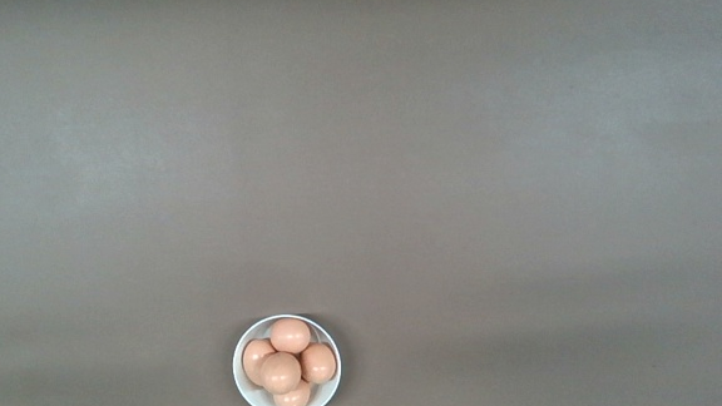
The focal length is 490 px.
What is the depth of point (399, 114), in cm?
53.4
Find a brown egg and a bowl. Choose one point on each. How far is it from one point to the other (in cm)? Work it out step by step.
Brown egg: pixel (280, 372), depth ≈ 51.1 cm
Bowl: pixel (258, 397), depth ≈ 54.2 cm
Gap in the image plane ≈ 4.4 cm
Depth gap = 54.2 - 51.1 = 3.1 cm
Straight-line distance = √(gap in the image plane² + depth gap²) = √(4.4² + 3.1²) = 5.4 cm
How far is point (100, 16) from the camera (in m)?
0.530
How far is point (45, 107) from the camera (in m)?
0.545
